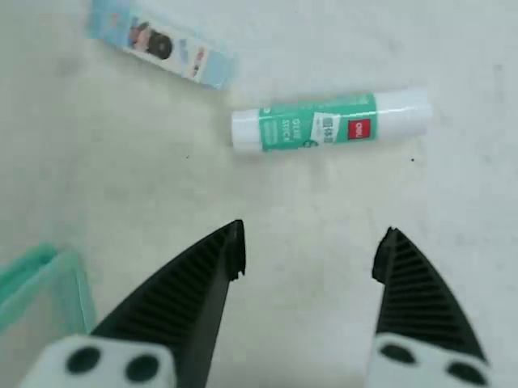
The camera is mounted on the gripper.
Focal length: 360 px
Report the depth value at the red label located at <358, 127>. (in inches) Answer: 6.4 inches.
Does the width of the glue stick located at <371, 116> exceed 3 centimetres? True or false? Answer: False.
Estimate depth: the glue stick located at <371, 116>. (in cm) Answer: 16.1 centimetres.
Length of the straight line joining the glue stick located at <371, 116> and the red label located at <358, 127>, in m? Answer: 0.007 metres.
